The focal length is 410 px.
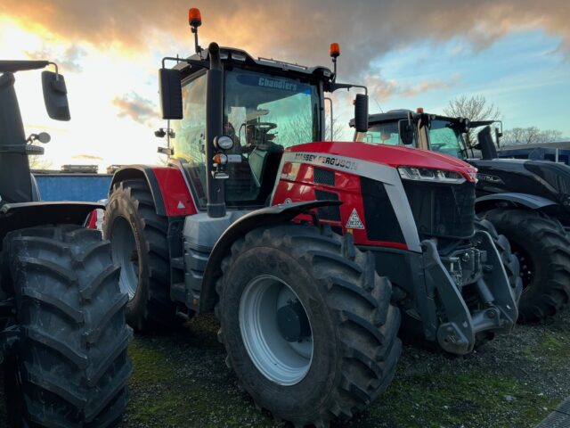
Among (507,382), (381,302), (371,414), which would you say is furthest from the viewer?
(507,382)

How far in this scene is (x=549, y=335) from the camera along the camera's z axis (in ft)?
13.5

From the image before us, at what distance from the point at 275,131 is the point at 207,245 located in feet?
3.87

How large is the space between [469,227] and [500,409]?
4.00 feet

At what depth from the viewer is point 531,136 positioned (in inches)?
1452

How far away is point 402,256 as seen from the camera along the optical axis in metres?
2.69

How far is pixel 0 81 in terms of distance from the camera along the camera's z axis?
246 cm

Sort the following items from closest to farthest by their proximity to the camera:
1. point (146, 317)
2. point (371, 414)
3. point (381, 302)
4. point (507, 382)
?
point (381, 302), point (371, 414), point (507, 382), point (146, 317)

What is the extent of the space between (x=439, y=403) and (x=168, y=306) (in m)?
2.33

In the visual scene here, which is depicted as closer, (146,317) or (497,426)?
(497,426)

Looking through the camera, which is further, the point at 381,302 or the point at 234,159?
the point at 234,159

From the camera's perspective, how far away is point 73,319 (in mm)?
1843

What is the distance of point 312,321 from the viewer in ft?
7.66

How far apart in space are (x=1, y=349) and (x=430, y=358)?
3.04 m

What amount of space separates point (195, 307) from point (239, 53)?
2023mm

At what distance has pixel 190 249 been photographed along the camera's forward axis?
342 cm

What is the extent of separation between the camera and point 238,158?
3297mm

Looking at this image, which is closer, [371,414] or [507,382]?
[371,414]

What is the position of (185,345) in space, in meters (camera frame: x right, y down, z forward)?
(-0.88, 1.17, 3.68)

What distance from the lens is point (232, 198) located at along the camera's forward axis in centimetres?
357

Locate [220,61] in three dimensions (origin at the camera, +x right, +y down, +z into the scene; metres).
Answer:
(-0.50, -1.18, 3.22)

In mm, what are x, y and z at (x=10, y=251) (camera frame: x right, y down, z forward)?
(-1368, 184, 2064)

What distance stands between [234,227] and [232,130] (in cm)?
108
